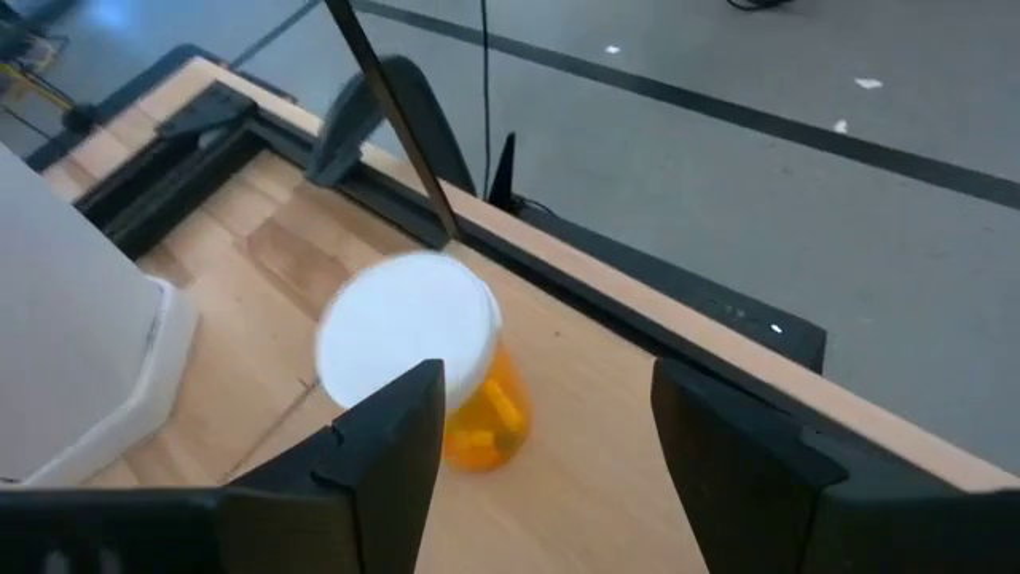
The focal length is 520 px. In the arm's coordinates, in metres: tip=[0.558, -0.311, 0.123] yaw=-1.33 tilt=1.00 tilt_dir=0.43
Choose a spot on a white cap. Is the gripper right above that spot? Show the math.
White cap: at (411, 313)
Spot straight below the gripper: (599, 469)
Gap right in the picture ≈ -0.035 m
Gap up in the picture ≈ 0.022 m
Picture right, in the arm's axes = (cos(yaw), sin(yaw)) = (cos(-1.33), sin(-1.33)) = (0.238, -0.971)
Picture up, in the arm's axes = (-sin(yaw), cos(yaw)) = (0.971, 0.238)
Move = gap right * picture right + gap up * picture up = -0.035 * (0.238, -0.971) + 0.022 * (0.971, 0.238) = (0.013, 0.039) m
Target = tip + move = (0.558, -0.311) + (0.013, 0.039) = (0.571, -0.272) m
Length of the move = sqrt(0.013^2 + 0.039^2) = 0.041 m
Lined up (within 0.02 m)? 0.041 >= 0.02, so no
